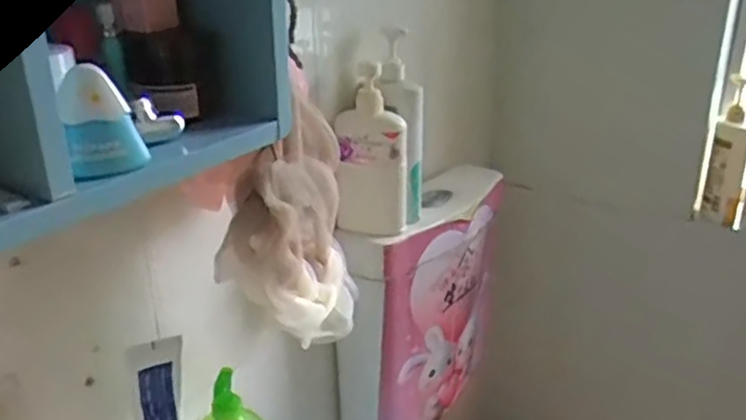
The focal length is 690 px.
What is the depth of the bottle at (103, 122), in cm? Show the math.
Opposite edges: (88, 63), (114, 175)
Actual size ≈ 7.8 cm
Size in the image = √((114 - 88)² + (175 - 63)²) = 115 px
Depth = focal length · actual size / size in the image = 690 · 7.8 / 115 = 46.8 cm
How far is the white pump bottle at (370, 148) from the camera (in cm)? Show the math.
Opposite edges: (370, 62), (370, 234)
Actual size ≈ 23.2 cm
Size in the image = 234 - 62 = 172 px
Depth = focal length · actual size / size in the image = 690 · 23.2 / 172 = 93.1 cm
